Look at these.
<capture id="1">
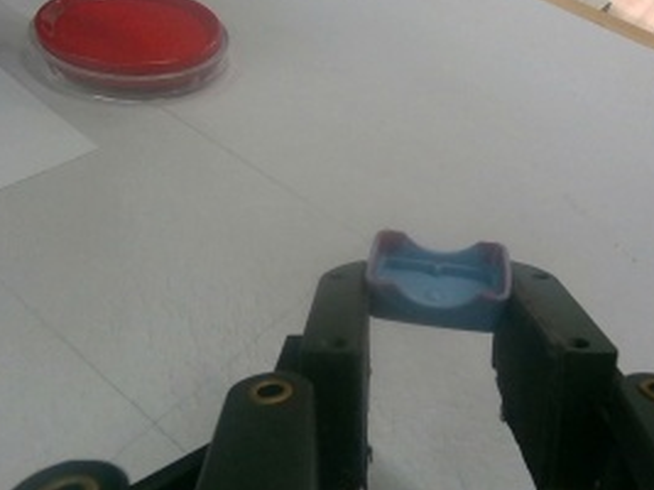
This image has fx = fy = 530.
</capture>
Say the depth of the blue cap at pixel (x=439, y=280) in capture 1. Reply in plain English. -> The scene depth at the blue cap at pixel (x=439, y=280) in capture 1 is 8.5 centimeters.
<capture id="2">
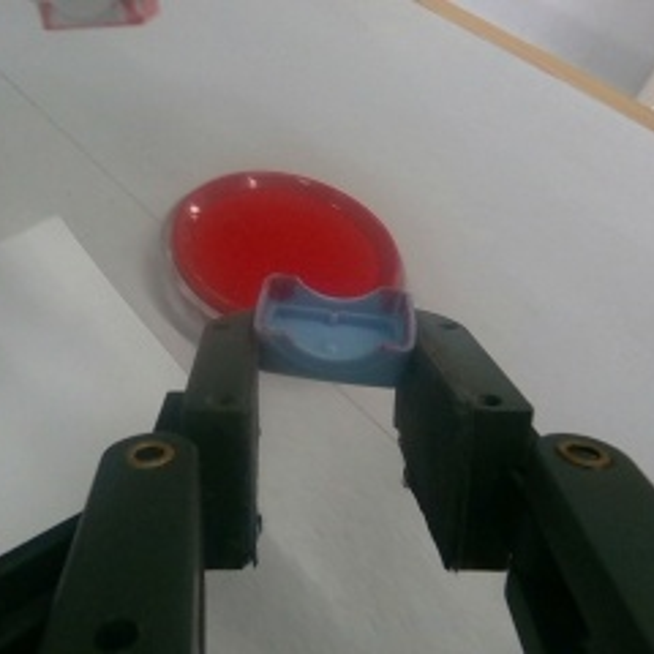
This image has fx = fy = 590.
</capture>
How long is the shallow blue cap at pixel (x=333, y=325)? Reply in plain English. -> The overall length of the shallow blue cap at pixel (x=333, y=325) works out to 2.3 centimeters.
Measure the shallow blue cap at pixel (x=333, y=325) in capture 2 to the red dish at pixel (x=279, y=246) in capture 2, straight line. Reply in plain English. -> Going straight from the shallow blue cap at pixel (x=333, y=325) in capture 2 to the red dish at pixel (x=279, y=246) in capture 2 covers 11.1 centimeters.
